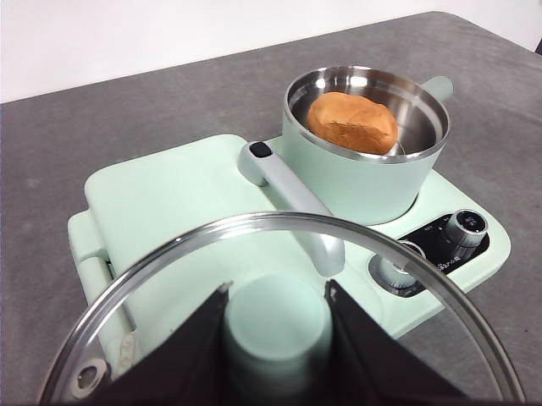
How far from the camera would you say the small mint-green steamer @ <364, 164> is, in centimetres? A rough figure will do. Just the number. 32
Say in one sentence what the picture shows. A gripper holds a round clear lid with a mint-green knob above a mint-green cooking appliance that has a pot on it.
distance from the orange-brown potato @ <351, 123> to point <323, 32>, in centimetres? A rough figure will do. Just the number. 52
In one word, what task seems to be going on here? Cooking
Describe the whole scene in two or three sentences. A mint-green cooking appliance with control knobs sits on a dark grey surface, and a pot on it holds an orange-brown lump that looks like a potato. A light grey handle crosses the flat part of the appliance. In the foreground, a dark gripper holds a clear lid with a metal rim by its round knob.
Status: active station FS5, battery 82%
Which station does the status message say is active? Station FS5
